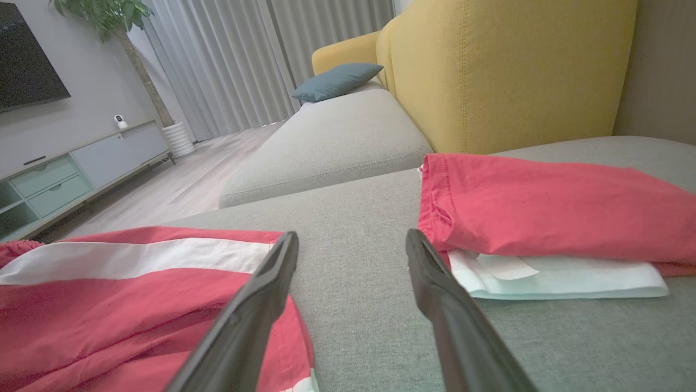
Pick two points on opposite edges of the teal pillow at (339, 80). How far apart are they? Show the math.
Physical size ≈ 53.7 cm
Opposite edges: (298, 99), (376, 64)
Apparent size = √((376 − 298)² + (99 − 64)²) = 85 px
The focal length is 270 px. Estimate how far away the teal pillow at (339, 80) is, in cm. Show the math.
Distance = focal length × physical size ÷ apparent size = 270 × 53.7 ÷ 85 = 170.6 cm
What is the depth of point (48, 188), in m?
1.763
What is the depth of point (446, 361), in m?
0.068
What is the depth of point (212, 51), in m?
3.284
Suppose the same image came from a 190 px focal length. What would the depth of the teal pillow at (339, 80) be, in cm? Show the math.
Distance = focal length × physical size ÷ apparent size = 190 × 53.7 ÷ 85 = 120.0 cm
